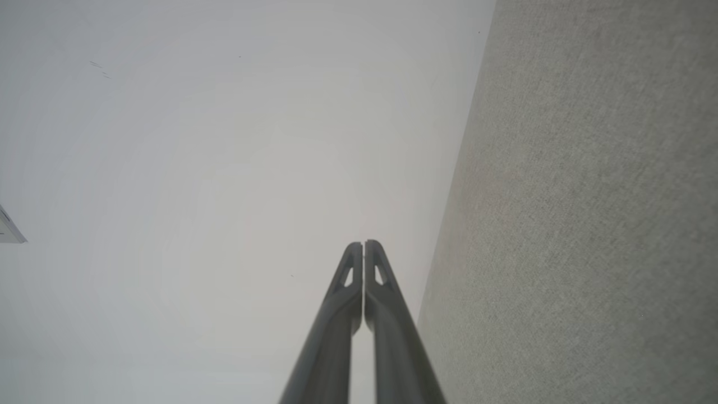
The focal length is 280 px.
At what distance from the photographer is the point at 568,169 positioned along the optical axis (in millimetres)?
186

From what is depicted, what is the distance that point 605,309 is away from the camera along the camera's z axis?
157 millimetres

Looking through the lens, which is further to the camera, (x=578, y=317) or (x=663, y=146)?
(x=578, y=317)

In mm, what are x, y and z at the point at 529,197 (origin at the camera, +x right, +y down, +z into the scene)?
(143, -2, 228)

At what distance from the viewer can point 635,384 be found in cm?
13.8

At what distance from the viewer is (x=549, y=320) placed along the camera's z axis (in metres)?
0.201

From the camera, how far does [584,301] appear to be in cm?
17.1

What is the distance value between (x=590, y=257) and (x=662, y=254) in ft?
0.138

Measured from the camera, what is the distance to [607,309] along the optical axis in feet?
0.509

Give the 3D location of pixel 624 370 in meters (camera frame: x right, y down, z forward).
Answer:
(0.148, 0.095, 0.144)

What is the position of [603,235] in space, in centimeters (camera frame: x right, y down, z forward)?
(14.5, 2.1, 15.8)

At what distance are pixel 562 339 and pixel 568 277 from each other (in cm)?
4.5

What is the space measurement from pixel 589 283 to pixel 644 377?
0.174ft

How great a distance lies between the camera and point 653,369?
0.424ft

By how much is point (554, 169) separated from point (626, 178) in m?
0.057

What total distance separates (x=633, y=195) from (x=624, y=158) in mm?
21

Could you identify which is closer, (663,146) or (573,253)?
(663,146)

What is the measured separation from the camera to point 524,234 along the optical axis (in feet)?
0.765

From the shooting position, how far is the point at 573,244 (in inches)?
7.09
